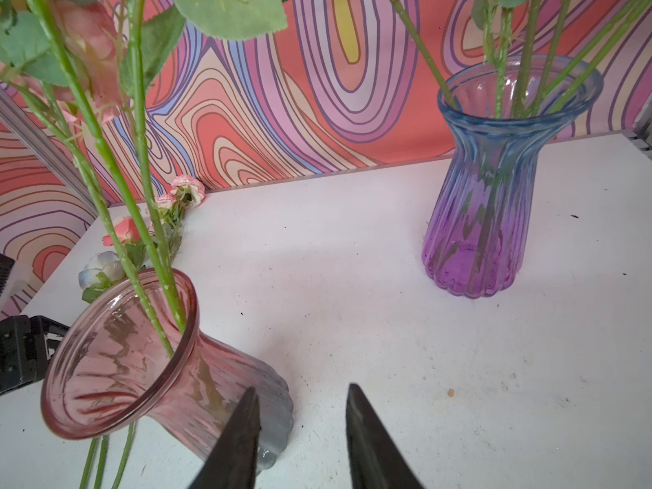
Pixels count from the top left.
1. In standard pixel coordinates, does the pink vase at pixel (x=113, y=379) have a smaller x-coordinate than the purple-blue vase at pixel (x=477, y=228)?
yes
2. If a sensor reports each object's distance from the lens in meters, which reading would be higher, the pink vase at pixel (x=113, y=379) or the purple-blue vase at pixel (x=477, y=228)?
the purple-blue vase
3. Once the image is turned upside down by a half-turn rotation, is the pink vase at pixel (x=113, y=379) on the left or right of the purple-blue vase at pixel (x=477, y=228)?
right
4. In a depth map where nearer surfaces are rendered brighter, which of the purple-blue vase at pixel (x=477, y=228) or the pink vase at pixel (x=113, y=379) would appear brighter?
the pink vase
